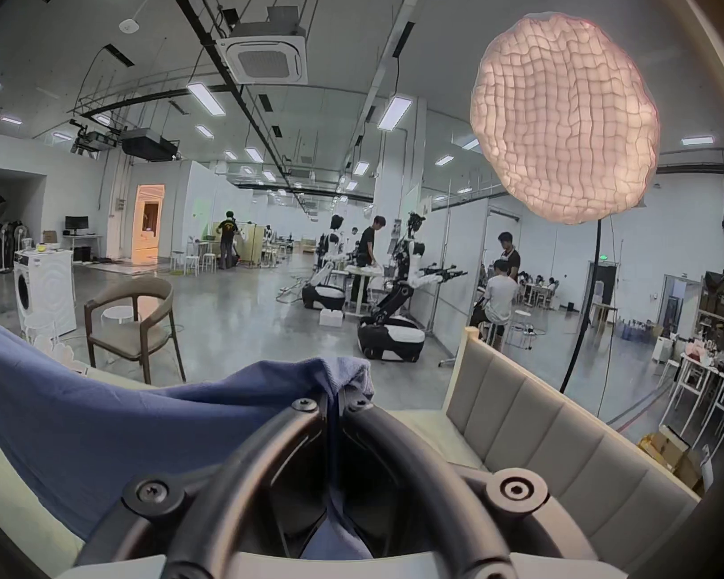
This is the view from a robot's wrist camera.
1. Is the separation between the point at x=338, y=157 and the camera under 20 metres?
yes
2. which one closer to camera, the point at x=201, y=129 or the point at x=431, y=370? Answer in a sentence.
Of the point at x=201, y=129 and the point at x=431, y=370, the lower depth value goes to the point at x=431, y=370.
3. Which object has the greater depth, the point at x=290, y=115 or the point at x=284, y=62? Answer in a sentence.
Comparing the point at x=284, y=62 and the point at x=290, y=115, the more distant object is the point at x=290, y=115.
